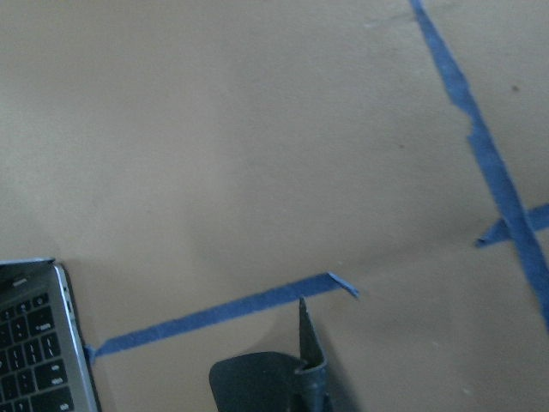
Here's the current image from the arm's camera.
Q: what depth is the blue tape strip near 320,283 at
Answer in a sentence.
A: The range from the camera to the blue tape strip near 320,283 is 8.3 inches.
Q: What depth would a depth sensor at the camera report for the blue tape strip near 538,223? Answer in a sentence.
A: Along the camera's viewing axis, the blue tape strip near 538,223 is 6.9 inches out.
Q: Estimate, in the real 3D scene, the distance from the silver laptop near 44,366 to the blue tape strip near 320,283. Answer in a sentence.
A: In the real scene, the silver laptop near 44,366 and the blue tape strip near 320,283 are separated by 8.3 inches, point to point.
